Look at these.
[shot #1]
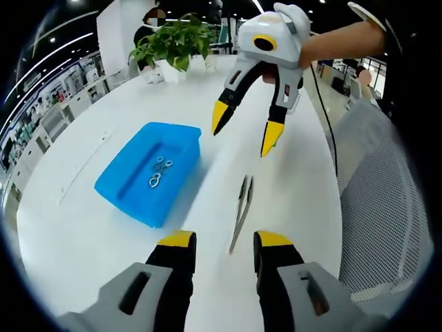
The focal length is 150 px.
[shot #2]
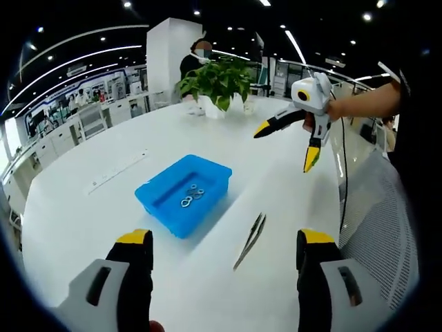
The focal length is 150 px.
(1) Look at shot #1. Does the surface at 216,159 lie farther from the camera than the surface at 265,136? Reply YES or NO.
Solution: YES.
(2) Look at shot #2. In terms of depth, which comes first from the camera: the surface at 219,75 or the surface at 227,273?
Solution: I'd say the surface at 227,273.
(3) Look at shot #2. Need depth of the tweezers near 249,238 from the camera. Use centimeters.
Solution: Roughly 22.4 cm from the viewpoint.
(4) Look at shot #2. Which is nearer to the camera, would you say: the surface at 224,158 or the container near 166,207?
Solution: Going with the container near 166,207.
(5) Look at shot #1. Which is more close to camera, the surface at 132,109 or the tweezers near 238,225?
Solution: It looks like the tweezers near 238,225 is nearer.
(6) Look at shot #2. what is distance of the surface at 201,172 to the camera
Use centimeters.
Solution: About 34.7 cm from the camera.
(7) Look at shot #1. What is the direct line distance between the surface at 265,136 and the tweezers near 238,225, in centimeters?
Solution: Looks like 12.2 cm.
